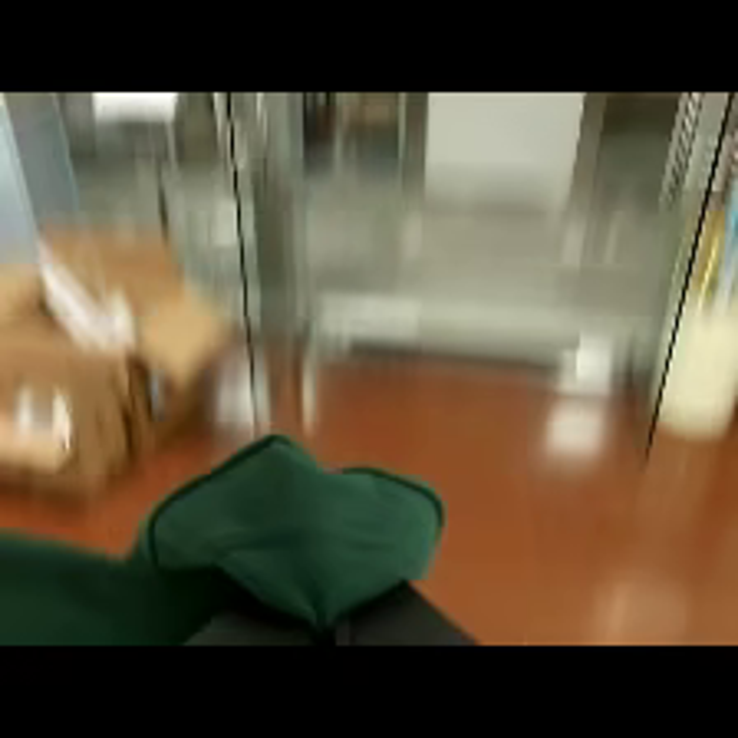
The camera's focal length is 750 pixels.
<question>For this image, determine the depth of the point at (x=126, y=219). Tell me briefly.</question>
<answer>The distance between the lens and the point at (x=126, y=219) is 1.055 m.</answer>
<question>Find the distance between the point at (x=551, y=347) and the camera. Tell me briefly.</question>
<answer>The point at (x=551, y=347) appears at a camera distance of 1.108 m.</answer>
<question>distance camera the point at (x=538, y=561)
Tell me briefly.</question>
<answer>The estimated depth of the point at (x=538, y=561) from the camera is 0.810 m.</answer>
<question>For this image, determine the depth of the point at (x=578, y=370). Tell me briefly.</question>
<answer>The distance from the camera to the point at (x=578, y=370) is 1.111 m.</answer>
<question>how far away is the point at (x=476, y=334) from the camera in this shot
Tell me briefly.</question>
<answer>From the lens, the point at (x=476, y=334) is about 1.124 m away.</answer>
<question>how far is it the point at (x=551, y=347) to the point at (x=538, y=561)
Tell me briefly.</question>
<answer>The real-world distance between the point at (x=551, y=347) and the point at (x=538, y=561) is approximately 0.406 m.</answer>
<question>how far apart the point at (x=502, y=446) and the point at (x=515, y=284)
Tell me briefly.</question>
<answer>The point at (x=502, y=446) and the point at (x=515, y=284) sit about 0.250 m from each other.</answer>
